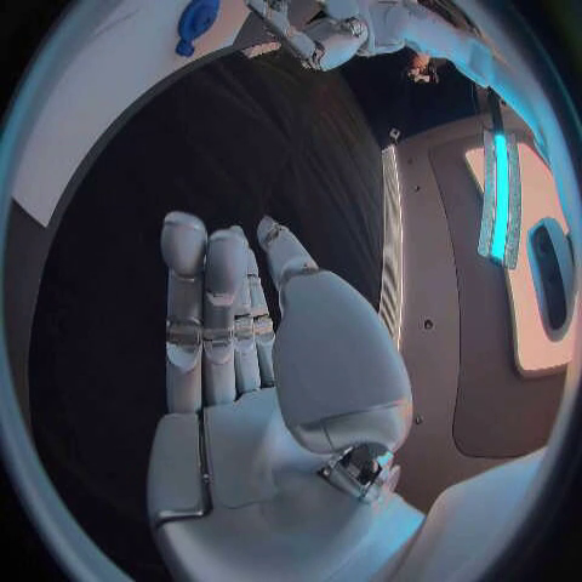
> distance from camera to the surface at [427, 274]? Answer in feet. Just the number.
4.3
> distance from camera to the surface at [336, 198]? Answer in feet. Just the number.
3.4
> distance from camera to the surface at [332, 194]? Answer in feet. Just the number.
3.3
